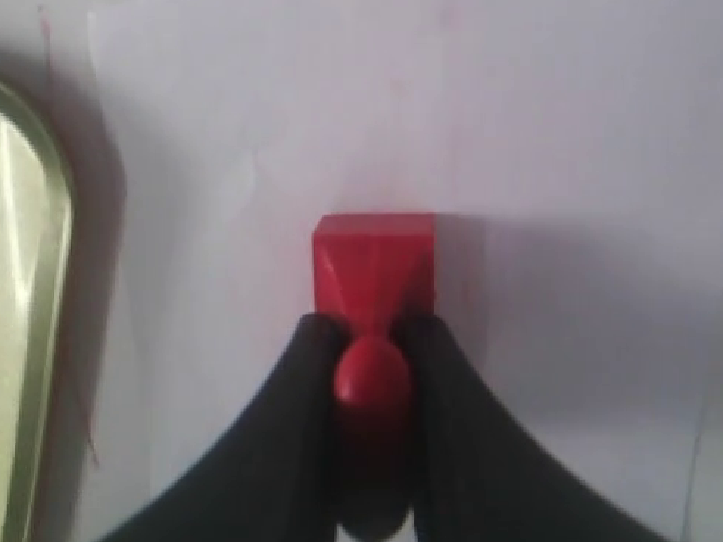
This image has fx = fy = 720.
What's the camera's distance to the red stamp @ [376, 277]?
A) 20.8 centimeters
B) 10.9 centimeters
B
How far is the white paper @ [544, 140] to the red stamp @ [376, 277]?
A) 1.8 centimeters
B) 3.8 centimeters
B
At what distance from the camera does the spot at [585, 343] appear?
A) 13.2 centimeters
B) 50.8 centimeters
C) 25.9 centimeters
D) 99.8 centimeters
A
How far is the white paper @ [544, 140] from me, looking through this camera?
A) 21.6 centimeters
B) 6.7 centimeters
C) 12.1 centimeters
C
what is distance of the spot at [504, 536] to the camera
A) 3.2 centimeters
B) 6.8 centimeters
B
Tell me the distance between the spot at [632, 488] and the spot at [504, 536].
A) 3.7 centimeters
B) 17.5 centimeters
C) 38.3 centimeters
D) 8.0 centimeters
D
